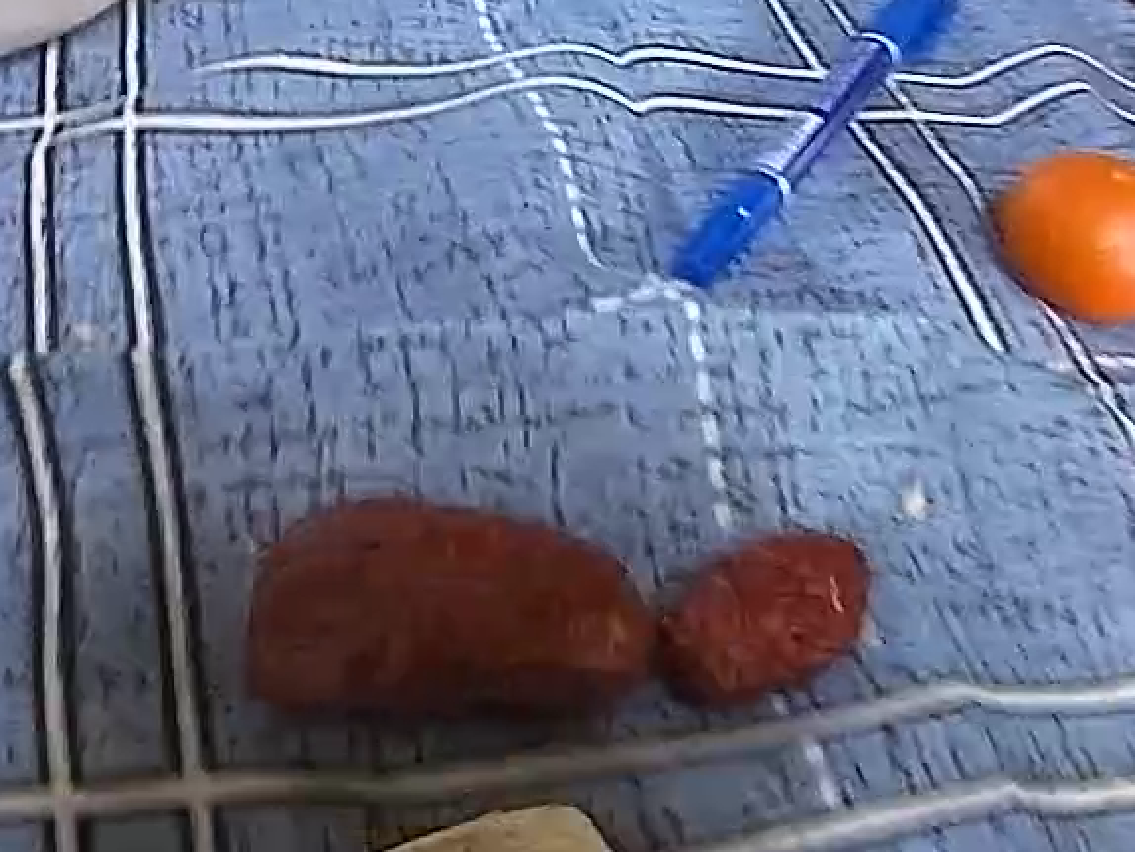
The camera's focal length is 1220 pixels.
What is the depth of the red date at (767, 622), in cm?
14.4
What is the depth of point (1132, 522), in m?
0.163
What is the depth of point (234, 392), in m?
0.153
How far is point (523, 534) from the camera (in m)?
0.135
